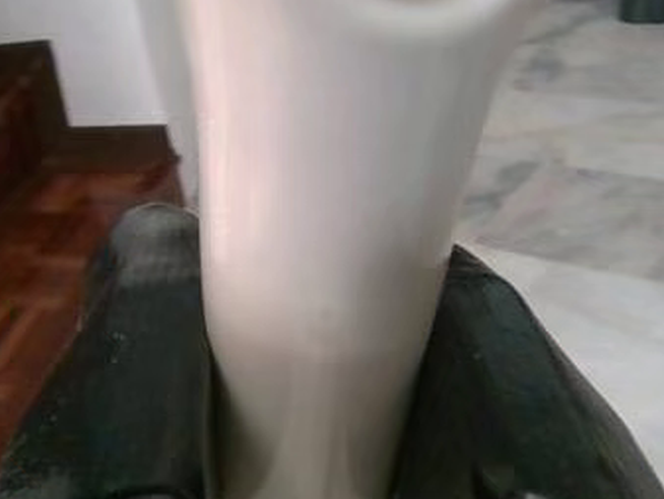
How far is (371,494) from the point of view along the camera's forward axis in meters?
0.09

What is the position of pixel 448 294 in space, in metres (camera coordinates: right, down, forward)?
(0.011, 0.004, 0.082)

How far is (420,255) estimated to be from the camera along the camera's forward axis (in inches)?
2.58

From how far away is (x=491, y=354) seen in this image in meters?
0.07

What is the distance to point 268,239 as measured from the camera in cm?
6.1

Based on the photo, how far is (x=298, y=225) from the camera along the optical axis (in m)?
0.06

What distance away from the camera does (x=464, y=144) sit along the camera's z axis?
0.06 metres

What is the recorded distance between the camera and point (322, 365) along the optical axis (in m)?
0.07

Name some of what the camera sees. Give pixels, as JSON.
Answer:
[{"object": "cream broom handle", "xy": [320, 127]}]

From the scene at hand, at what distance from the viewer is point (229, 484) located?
0.264 ft

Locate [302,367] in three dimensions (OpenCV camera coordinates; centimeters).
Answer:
(-0.3, 1.0, 6.8)
